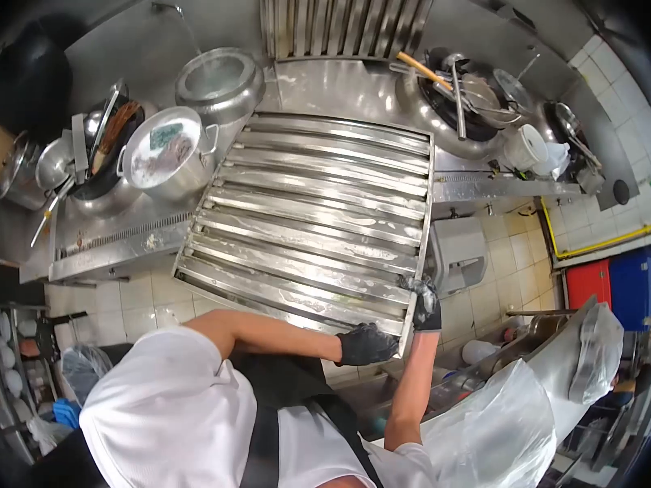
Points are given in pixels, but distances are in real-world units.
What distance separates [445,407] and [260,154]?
1.082m

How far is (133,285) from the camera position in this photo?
1379mm

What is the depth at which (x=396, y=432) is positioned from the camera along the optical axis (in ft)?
1.226

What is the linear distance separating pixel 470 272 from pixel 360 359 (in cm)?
112.6

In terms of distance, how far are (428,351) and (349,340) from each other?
181 millimetres

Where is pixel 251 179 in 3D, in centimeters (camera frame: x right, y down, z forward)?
(-21.4, -19.1, 69.0)

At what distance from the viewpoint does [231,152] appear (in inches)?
29.82

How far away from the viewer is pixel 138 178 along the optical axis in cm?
55.3

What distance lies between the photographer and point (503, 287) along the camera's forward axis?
165.1cm

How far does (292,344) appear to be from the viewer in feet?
1.310

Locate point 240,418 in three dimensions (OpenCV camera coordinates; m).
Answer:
(-0.070, 0.146, 0.163)

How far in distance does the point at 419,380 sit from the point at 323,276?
31.6cm

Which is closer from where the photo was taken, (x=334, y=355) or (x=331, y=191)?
(x=334, y=355)

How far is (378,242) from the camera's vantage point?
58.3cm

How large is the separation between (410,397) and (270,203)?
577mm

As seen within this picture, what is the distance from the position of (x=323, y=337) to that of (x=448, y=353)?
1423 millimetres

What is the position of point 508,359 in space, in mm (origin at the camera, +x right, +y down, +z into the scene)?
(960, 587, 933)

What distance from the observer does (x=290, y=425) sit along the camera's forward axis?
0.196 meters

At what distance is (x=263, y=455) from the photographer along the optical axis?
13.8cm

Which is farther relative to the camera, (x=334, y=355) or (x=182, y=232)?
(x=182, y=232)
